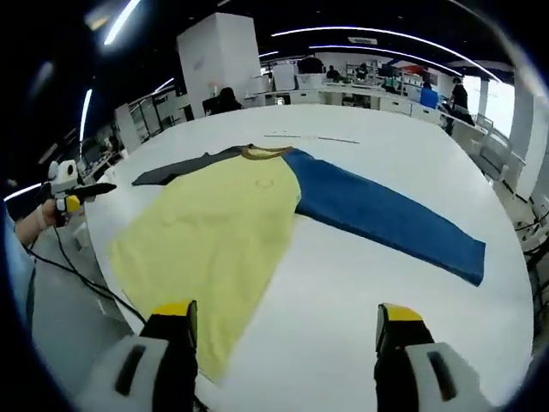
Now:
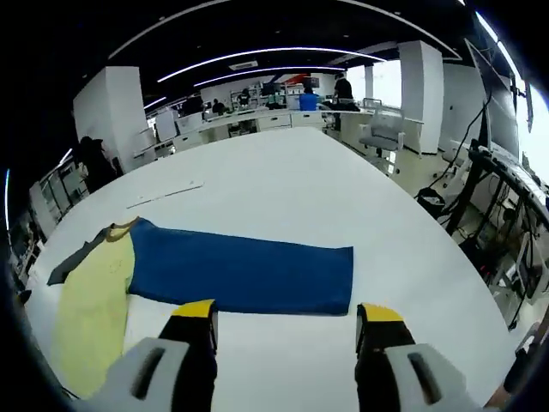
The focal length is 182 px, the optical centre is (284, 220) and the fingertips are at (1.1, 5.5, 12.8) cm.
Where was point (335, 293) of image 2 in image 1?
[474, 269]
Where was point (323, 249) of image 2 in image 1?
[467, 235]
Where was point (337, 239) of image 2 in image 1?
[470, 231]
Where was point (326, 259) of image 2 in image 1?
[468, 243]
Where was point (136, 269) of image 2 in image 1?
[304, 192]
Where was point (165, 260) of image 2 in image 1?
[340, 193]
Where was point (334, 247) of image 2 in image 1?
[473, 237]
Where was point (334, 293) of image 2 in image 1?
[474, 269]
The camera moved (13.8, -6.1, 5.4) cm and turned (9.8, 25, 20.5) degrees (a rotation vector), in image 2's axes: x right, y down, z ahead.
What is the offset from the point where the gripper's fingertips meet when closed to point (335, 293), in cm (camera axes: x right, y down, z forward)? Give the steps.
Match in image 1: (474, 269)
Lens distortion: too large to triangulate
Depth ≈ 17.6 cm
Right of the camera ≈ 5.4 cm
Down from the camera ≈ 7.7 cm
Offset = (right, down, depth) − fingertips = (5.4, 7.7, 17.6) − (1.1, 5.5, 12.8) = (4.3, 2.2, 4.8) cm
Between the fingers? no
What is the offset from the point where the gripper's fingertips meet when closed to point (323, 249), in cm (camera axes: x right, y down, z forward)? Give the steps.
Match in image 1: (467, 235)
Lens distortion: too large to triangulate
Depth ≈ 22.8 cm
Right of the camera ≈ 5.1 cm
Down from the camera ≈ 3.7 cm
Offset = (right, down, depth) − fingertips = (5.1, 3.7, 22.8) − (1.1, 5.5, 12.8) = (4.0, -1.8, 10.0) cm
Between the fingers? no
